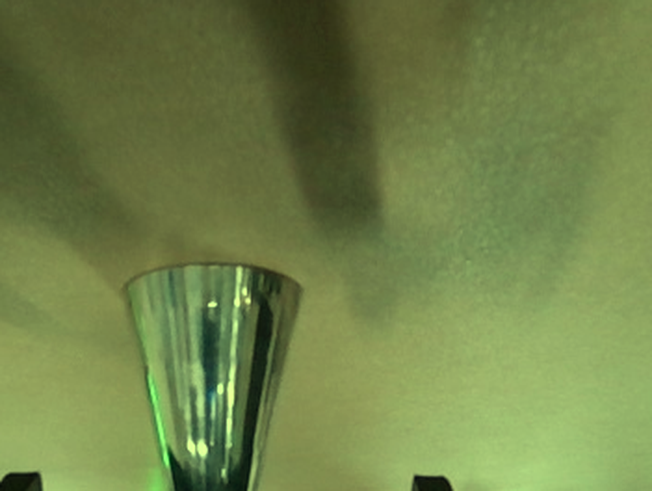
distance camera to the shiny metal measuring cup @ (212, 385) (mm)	149
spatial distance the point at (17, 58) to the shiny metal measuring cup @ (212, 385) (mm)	84
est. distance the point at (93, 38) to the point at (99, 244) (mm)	58
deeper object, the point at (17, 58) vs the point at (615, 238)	point at (615, 238)
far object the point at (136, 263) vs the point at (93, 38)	point at (136, 263)
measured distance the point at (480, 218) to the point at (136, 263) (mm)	67
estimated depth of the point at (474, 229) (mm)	136
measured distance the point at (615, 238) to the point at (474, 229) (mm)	30
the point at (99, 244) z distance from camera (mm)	132
